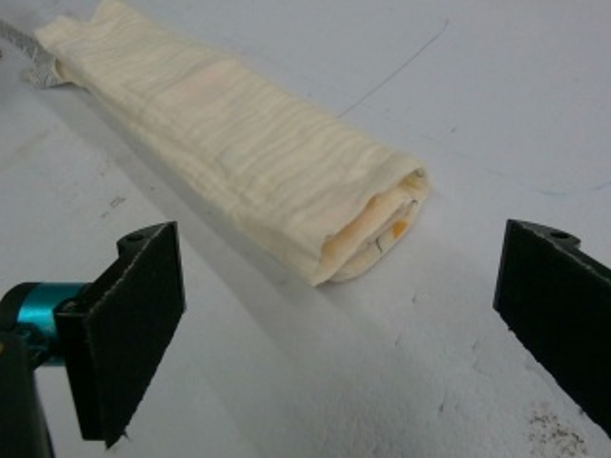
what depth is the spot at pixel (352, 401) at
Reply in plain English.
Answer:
The spot at pixel (352, 401) is at a depth of 15.3 cm.
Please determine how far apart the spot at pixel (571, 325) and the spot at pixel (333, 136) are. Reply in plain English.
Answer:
The spot at pixel (571, 325) and the spot at pixel (333, 136) sit about 13.9 cm from each other.
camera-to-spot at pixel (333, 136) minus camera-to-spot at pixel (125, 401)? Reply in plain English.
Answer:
Along the optical axis, the spot at pixel (333, 136) lies beyond the spot at pixel (125, 401) by 12.4 cm.
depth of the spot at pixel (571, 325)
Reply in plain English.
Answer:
In this image, the depth of the spot at pixel (571, 325) is roughly 8.0 cm.
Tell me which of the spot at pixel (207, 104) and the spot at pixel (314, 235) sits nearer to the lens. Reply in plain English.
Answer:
From the camera's viewpoint, the closer of the spot at pixel (207, 104) and the spot at pixel (314, 235) is the spot at pixel (314, 235).
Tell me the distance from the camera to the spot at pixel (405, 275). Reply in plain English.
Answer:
Seen from the camera, the spot at pixel (405, 275) lies at a depth of 17.8 cm.
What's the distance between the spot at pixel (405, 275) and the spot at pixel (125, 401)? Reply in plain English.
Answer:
The spot at pixel (405, 275) and the spot at pixel (125, 401) are 12.9 cm apart.
